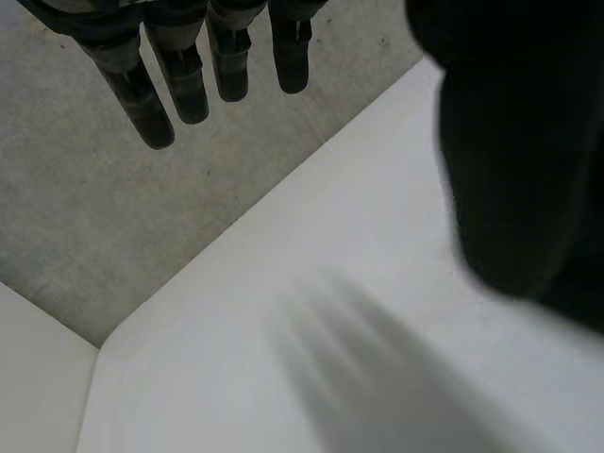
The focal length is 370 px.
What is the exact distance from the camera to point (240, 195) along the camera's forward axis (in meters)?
0.69

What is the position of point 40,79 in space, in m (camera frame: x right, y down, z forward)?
(-0.387, -0.221, 0.540)

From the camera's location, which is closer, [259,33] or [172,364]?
[172,364]

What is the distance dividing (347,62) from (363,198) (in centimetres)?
36.4

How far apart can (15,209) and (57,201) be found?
0.06 meters

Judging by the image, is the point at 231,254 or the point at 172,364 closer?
the point at 172,364

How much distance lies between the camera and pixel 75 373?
0.56 metres

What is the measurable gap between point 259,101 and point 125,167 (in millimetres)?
255

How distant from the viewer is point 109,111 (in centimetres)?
58.3

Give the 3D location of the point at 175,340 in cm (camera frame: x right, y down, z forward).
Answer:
(-17.1, 14.8, 49.4)

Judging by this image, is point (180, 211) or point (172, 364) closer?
point (172, 364)

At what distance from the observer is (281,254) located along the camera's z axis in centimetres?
49.0

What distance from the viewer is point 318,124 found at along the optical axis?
71.4 centimetres

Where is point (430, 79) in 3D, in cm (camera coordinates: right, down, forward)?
(21.9, -25.6, 63.0)

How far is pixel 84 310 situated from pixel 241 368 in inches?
17.07

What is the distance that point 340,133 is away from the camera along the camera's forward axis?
2.340 ft

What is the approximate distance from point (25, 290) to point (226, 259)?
0.34 meters

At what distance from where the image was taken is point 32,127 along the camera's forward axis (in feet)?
1.81

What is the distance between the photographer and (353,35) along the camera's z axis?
0.69 m

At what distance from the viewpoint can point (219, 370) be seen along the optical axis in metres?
0.38

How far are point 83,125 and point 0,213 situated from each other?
187mm
